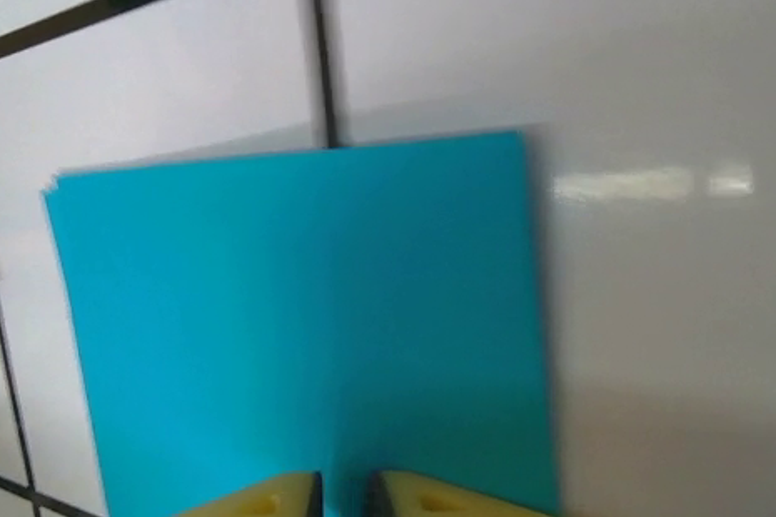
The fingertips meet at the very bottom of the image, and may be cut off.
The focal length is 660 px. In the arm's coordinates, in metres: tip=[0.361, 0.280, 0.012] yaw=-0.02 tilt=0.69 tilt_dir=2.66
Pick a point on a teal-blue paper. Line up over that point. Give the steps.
Teal-blue paper: at (314, 311)
Going straight down, the gripper lands at: (357, 500)
Gap right in the picture ~ -0.006 m
Gap up in the picture ~ 0.027 m
Picture right, in the arm's axes = (cos(yaw), sin(yaw)) = (cos(-0.02), sin(-0.02)) = (1.000, -0.020)
Picture up, in the arm's axes = (-sin(yaw), cos(yaw)) = (0.020, 1.000)
Move = gap right * picture right + gap up * picture up = -0.006 * (1.000, -0.020) + 0.027 * (0.020, 1.000) = (-0.005, 0.027) m
Goal = tip + move = (0.361, 0.280) + (-0.005, 0.027) = (0.356, 0.307) m
Distance to move = sqrt((-0.005)**2 + 0.027**2) = 0.027 m
Lined up before the move (within 0.02 m)? 0.027 >= 0.02, so no
